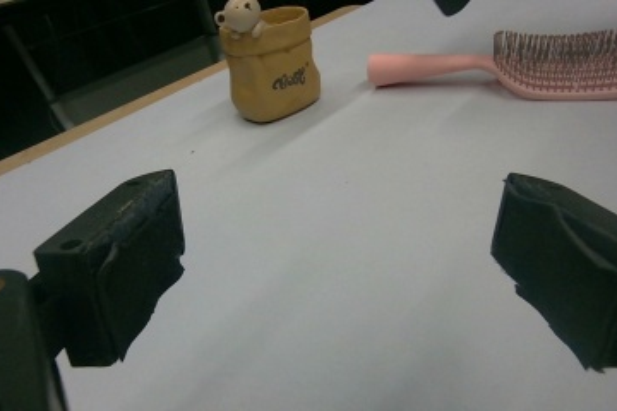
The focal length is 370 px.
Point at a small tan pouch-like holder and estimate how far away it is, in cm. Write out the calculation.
Pixel: (275, 72)
Opposite edges: (230, 72), (311, 57)
Span in the image = √((311 - 230)² + (72 - 57)²) = 82 px
Actual span ≈ 7.0 cm
Depth = focal length · actual span / span in the image = 370 · 7.0 / 82 = 31.6 cm
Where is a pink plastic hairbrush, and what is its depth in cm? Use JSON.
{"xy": [605, 64], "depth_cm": 28.6}
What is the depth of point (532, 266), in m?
0.082
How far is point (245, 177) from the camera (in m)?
0.274
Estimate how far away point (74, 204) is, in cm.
28.3
